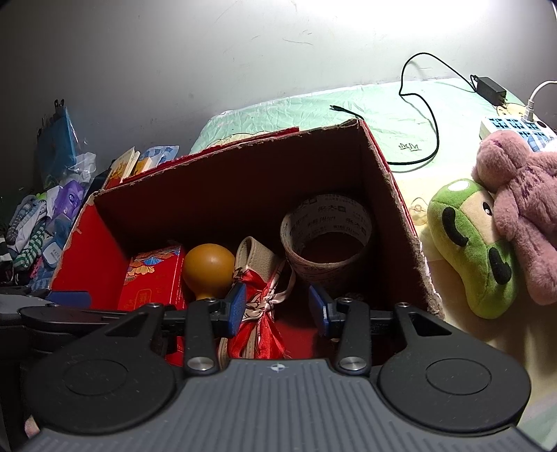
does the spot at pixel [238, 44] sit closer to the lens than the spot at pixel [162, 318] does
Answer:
No
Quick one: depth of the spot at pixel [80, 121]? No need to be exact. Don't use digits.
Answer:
Fifty-eight centimetres
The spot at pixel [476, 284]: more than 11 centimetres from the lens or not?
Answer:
Yes
